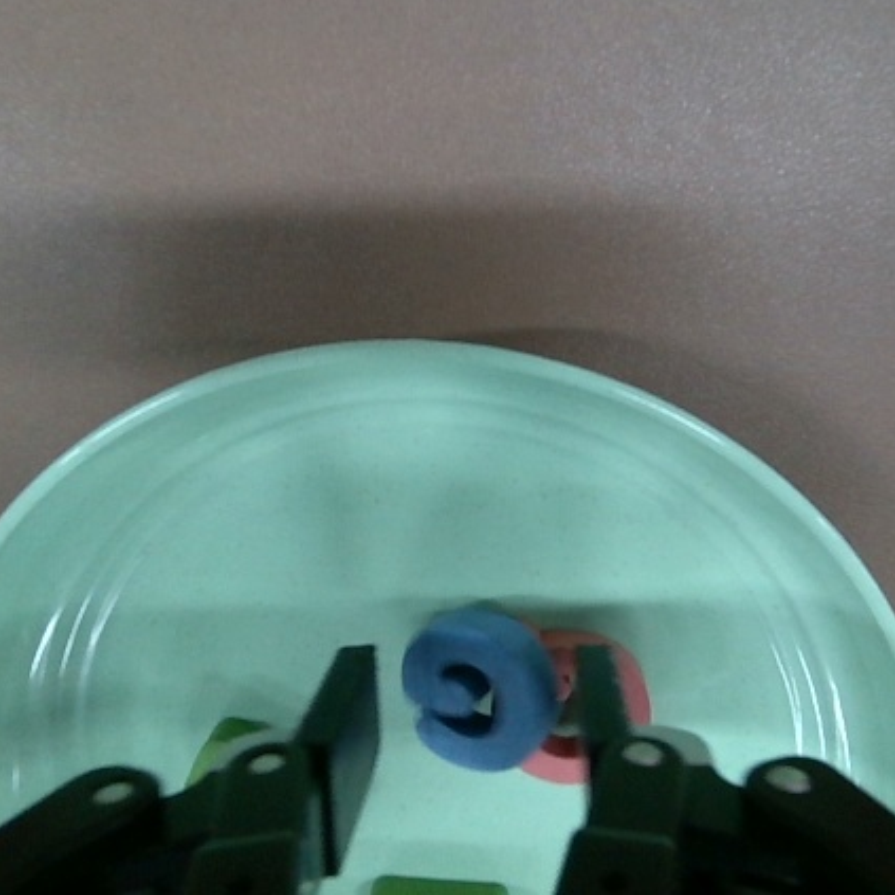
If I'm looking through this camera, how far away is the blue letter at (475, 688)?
15.4 cm
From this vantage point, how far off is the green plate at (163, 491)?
15.9 cm
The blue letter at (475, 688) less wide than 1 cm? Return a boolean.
False
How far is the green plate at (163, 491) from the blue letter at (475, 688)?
7.1 cm
